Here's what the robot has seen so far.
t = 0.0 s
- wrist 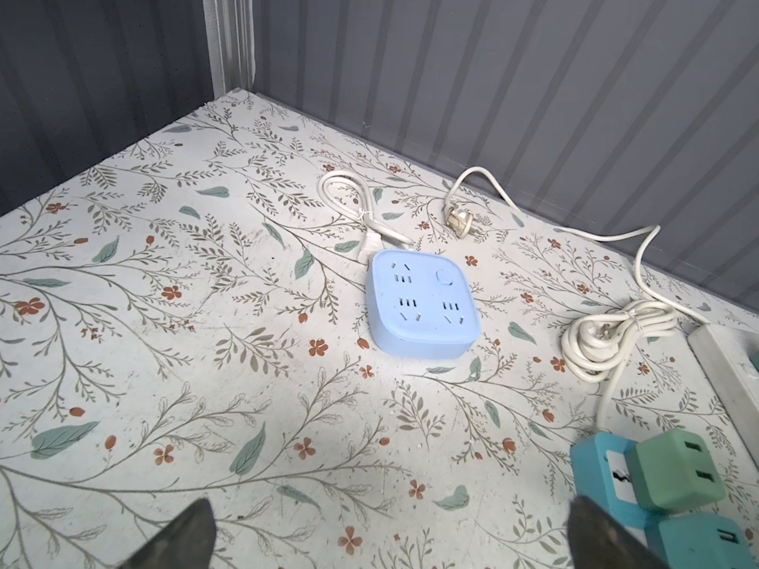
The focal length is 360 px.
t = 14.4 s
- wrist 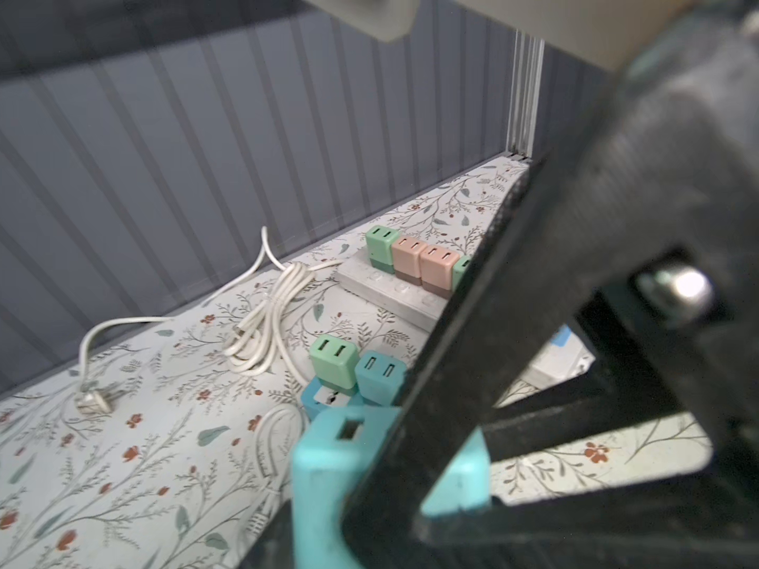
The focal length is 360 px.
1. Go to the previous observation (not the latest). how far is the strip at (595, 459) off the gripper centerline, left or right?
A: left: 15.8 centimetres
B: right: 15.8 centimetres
B
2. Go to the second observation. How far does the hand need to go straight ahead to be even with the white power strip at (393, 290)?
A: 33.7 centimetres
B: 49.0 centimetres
A
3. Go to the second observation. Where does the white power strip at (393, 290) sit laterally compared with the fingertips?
right: 0.9 centimetres
